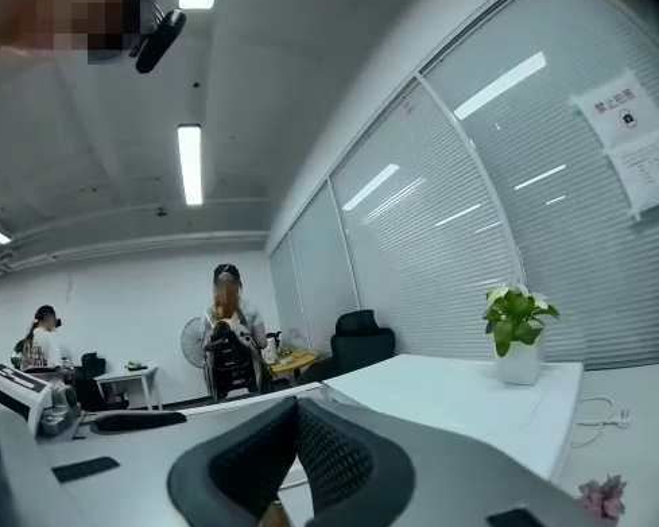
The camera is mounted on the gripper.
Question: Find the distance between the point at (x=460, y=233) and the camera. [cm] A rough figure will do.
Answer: 101

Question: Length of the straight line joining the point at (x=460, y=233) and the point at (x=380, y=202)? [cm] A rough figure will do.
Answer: 60

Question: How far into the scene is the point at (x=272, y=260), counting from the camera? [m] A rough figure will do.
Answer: 3.45

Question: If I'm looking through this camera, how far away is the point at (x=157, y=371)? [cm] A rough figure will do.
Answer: 233

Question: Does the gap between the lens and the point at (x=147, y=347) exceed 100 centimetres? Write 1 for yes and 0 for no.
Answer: 1

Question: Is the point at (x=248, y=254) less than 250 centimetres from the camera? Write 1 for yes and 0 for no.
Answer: 0

